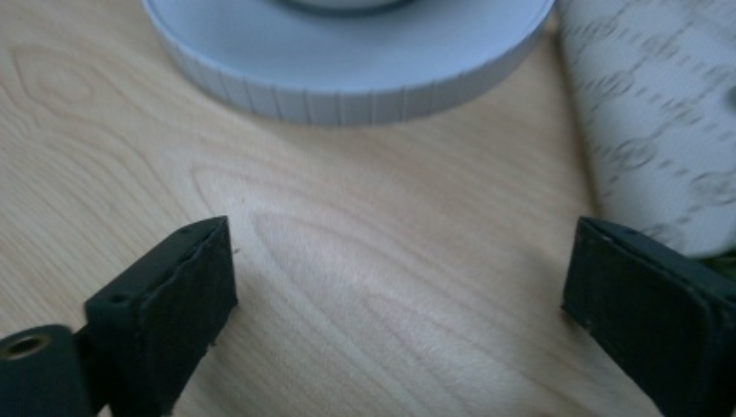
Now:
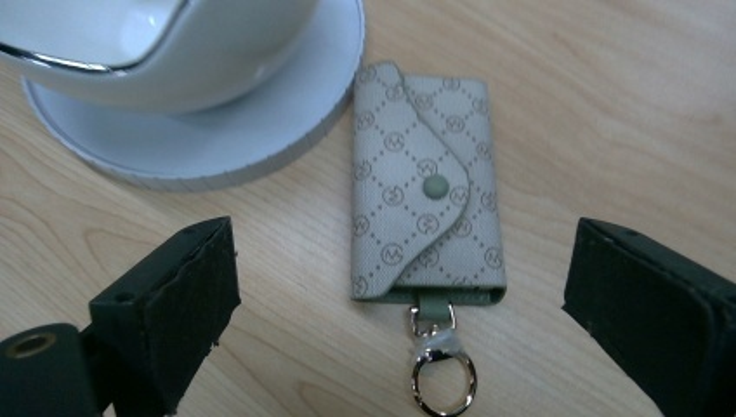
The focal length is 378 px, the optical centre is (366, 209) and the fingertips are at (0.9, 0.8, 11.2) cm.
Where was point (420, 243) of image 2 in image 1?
out of view
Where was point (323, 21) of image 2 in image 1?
out of view
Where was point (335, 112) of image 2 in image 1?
[529, 41]
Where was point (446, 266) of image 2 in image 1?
out of view
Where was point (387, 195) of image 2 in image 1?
[671, 112]
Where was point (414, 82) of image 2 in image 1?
out of view
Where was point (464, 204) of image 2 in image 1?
out of view
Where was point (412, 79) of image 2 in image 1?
out of view
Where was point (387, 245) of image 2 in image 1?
[703, 175]
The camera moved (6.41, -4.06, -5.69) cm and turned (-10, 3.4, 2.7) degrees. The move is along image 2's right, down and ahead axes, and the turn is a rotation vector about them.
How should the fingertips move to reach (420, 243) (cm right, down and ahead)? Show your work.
Match in image 1: out of view, so can't triangulate
Estimated depth ≈ 14.6 cm
Right of the camera = (x - centre x) * depth / focal length = (420 - 366) * 14.6 / 378 = 2.1 cm
Down from the camera = (y - centre y) * depth / focal length = (243 - 209) * 14.6 / 378 = 1.3 cm
Offset = (right, down, depth) - fingertips = (2.1, 1.3, 14.6) - (0.9, 0.8, 11.2) = (1.2, 0.5, 3.4) cm
Would closing now pinch that exact spot? no
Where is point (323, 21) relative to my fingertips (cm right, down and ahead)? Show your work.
Match in image 1: out of view, so can't triangulate
Estimated depth ≈ 19.5 cm
Right of the camera = (x - centre x) * depth / focal length = (323 - 366) * 19.5 / 378 = -2.2 cm
Down from the camera = (y - centre y) * depth / focal length = (21 - 209) * 19.5 / 378 = -9.7 cm
Offset = (right, down, depth) - fingertips = (-2.2, -9.7, 19.5) - (0.9, 0.8, 11.2) = (-3.1, -10.5, 8.3) cm
Would closing now pinch that exact spot? no
